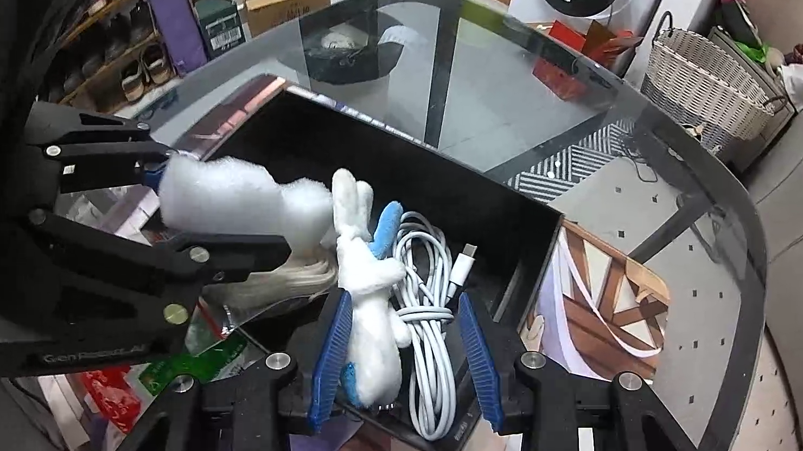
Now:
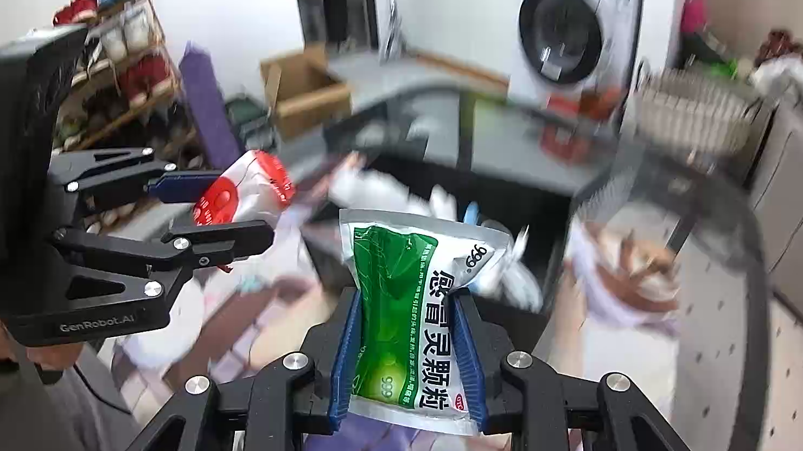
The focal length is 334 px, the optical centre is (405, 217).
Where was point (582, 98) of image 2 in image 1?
[591, 31]
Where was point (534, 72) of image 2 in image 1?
out of view
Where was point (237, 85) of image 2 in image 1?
out of view
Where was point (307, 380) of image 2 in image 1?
on the gripper
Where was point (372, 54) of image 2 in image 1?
out of view
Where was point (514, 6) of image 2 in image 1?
out of view
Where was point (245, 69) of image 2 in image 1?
out of view
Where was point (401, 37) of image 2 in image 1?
out of view
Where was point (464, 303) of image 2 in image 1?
on the gripper
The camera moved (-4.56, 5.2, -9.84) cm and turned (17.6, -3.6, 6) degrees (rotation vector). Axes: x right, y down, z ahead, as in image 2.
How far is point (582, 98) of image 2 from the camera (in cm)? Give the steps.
Match in image 1: (591, 31)
Lens distortion: too large to triangulate
Depth by eye: about 118.7 cm
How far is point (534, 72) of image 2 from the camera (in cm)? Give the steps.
Match in image 1: out of view, so can't triangulate
Depth by eye: about 130.6 cm
